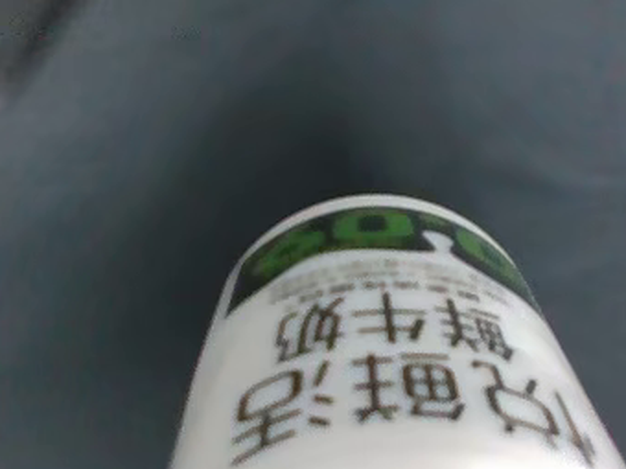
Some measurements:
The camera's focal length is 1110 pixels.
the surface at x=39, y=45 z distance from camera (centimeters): 29.8
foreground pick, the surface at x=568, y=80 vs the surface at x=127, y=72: surface at x=127, y=72
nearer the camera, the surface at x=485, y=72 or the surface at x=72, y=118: surface at x=72, y=118
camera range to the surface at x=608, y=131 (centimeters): 39.8
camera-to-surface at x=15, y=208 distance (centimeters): 30.2
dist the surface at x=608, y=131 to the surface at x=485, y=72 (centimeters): 5.7
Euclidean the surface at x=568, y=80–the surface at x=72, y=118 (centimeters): 17.5
